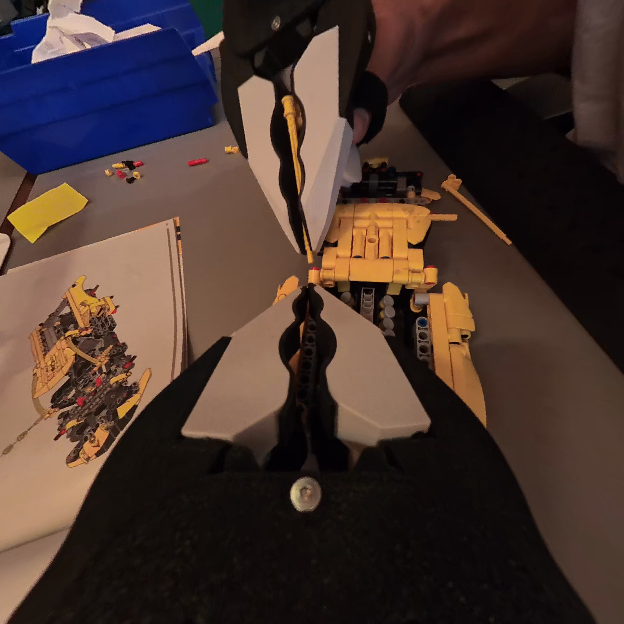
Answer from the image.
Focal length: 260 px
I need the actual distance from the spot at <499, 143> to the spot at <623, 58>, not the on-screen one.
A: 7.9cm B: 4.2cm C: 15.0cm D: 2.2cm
A
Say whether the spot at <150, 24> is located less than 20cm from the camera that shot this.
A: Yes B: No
B
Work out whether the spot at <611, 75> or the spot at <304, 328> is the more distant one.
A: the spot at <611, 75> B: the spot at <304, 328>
A
